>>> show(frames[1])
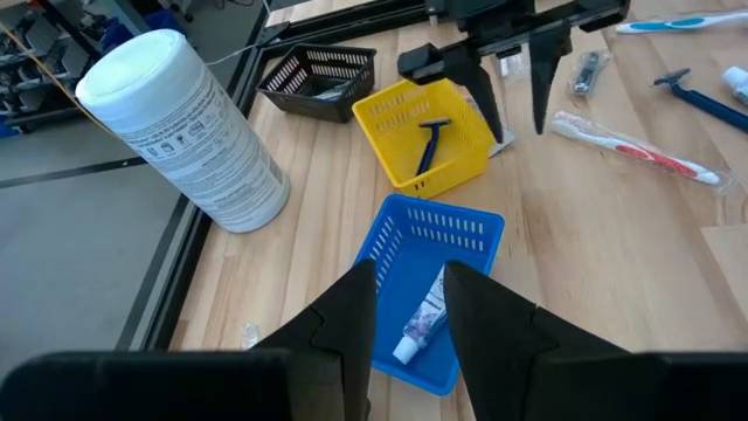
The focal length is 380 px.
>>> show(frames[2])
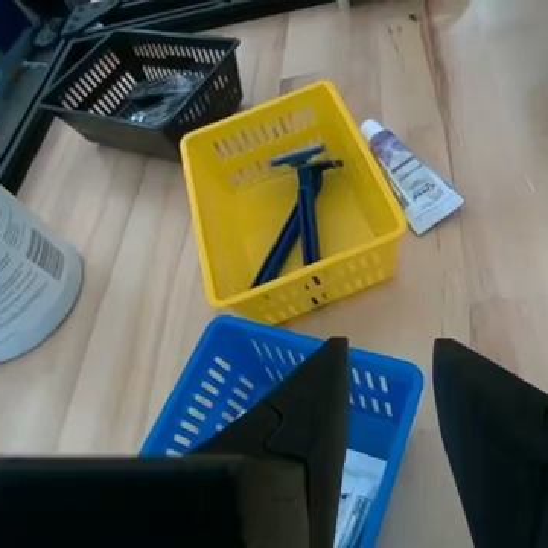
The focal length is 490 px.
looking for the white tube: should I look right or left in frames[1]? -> left
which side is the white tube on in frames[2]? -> right
